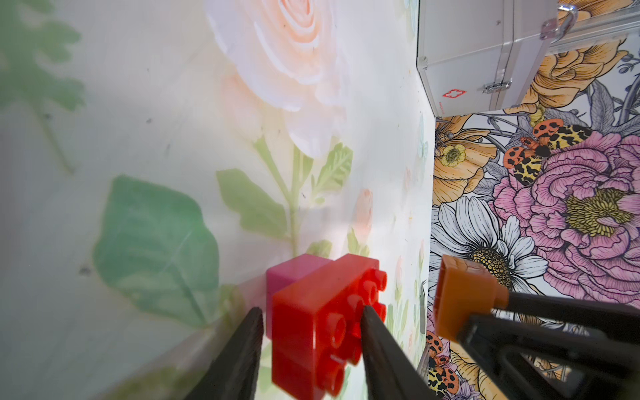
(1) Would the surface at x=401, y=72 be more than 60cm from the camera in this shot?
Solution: nope
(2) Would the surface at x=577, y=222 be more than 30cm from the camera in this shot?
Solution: yep
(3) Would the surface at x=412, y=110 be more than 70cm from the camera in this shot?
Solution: nope
